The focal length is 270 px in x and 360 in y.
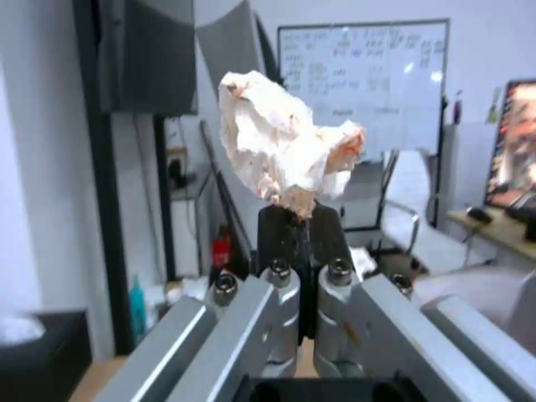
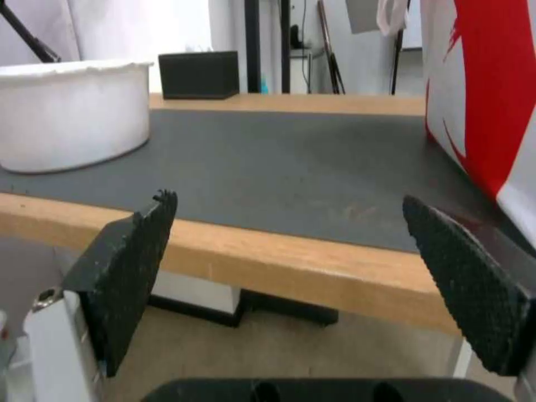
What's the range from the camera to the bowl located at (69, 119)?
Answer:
Roughly 1.0 feet
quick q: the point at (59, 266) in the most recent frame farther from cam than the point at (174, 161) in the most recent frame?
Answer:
Yes
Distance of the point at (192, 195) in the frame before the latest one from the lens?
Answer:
Roughly 5.5 feet
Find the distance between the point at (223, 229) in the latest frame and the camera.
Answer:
Roughly 0.8 feet
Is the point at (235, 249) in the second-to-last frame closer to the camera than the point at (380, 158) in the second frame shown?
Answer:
No
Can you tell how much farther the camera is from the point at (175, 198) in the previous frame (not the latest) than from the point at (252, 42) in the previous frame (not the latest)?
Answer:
Roughly 1.0 feet
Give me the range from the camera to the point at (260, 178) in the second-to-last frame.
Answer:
Roughly 0.4 feet
